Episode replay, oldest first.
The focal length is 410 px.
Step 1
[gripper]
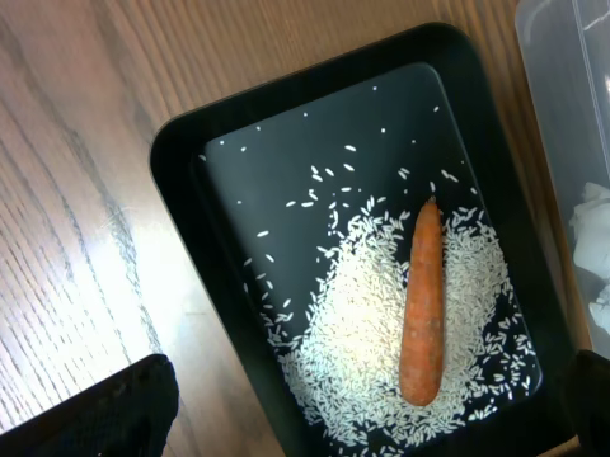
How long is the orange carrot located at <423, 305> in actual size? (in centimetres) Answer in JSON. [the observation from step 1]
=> {"result_cm": 12.7}
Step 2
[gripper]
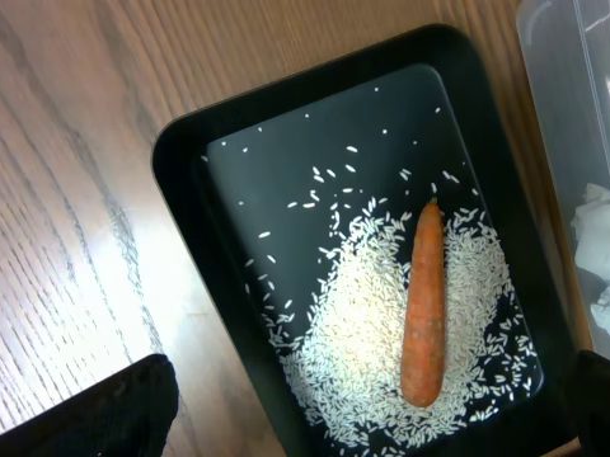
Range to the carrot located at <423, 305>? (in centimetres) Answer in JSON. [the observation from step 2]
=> {"result_cm": 25.7}
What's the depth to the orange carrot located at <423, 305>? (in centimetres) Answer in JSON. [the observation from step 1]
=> {"result_cm": 25.6}
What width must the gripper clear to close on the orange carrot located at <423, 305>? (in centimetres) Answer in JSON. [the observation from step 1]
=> {"result_cm": 2.4}
